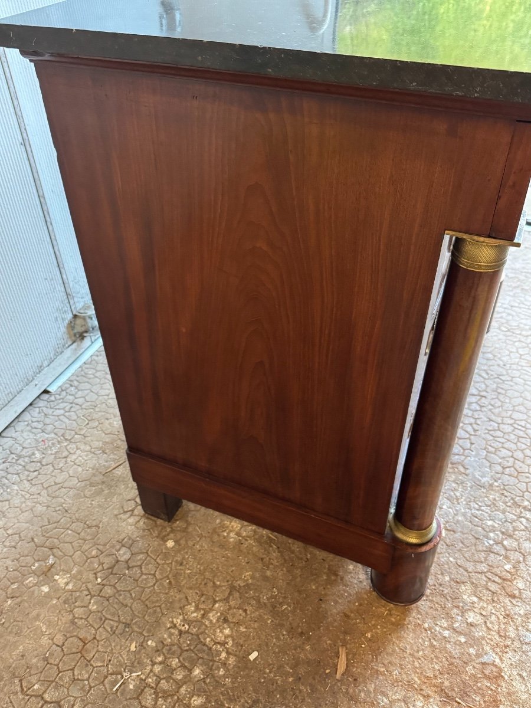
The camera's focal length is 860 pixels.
What distance is there between the wooden column at (439, 410) and the point at (53, 81)?
=> They're about 2.5 feet apart.
What distance is there between the point at (310, 429) and the point at (382, 592)?
=> They're about 1.3 feet apart.
Which is at a greater distance from the camera, the point at (382, 592) or the wooden column?
=> That would be the point at (382, 592).
Say how much deeper the point at (53, 81) sits than the point at (377, 65).
=> 0.7 feet.
Camera distance of the point at (310, 429)?
=> Somewhere near 4.7 feet.
